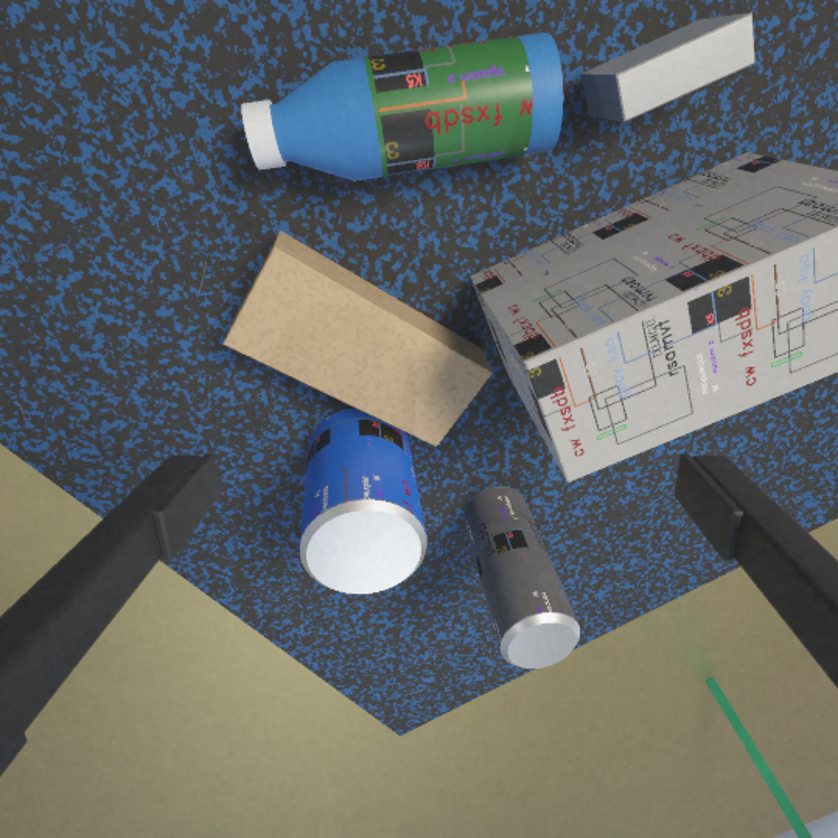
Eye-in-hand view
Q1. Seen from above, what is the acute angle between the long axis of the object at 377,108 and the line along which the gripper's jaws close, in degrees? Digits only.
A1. 6

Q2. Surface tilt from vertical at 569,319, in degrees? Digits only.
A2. 0

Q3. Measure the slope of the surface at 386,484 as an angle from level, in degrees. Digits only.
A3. 90

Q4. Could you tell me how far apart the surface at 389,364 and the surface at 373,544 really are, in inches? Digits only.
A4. 4.3

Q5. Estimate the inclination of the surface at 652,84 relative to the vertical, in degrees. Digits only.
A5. 90

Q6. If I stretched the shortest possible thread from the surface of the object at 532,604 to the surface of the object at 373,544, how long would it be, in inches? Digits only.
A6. 2.6

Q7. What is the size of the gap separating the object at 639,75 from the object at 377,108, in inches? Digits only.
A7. 1.1

